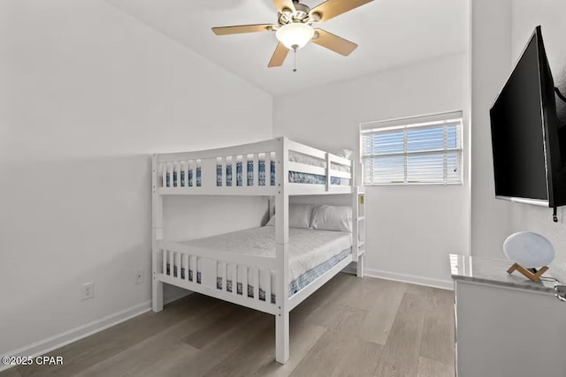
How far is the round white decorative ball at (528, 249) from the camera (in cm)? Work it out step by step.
Opposite edges: (503, 249), (554, 249)
Actual span ~ 17.5 cm
Apparent span = 554 - 503 = 51 px
Focal length ~ 260 px
Distance = focal length * actual span / apparent span = 260 * 17.5 / 51 = 89.2 cm
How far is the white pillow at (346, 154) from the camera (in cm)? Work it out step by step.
Opposite edges: (337, 152), (352, 156)
Actual span ~ 19.1 cm
Apparent span = sqrt((352 - 337)**2 + (156 - 152)**2) = 16 px
Distance = focal length * actual span / apparent span = 260 * 19.1 / 16 = 310.4 cm
